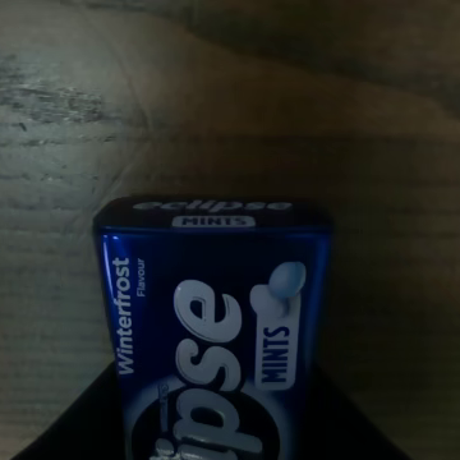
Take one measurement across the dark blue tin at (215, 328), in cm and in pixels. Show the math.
True size ≈ 3.3 cm
Edge pixels: (110, 328), (316, 328)
Size in pixels = 316 − 110 = 206 px
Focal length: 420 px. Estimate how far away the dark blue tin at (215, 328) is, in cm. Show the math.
Depth = focal length × true size ÷ size in pixels = 420 × 3.3 ÷ 206 = 6.7 cm
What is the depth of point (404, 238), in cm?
8.8
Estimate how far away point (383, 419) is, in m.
0.101
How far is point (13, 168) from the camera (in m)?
0.082
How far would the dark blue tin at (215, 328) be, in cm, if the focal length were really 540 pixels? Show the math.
Depth = focal length × true size ÷ size in pixels = 540 × 3.3 ÷ 206 = 8.7 cm
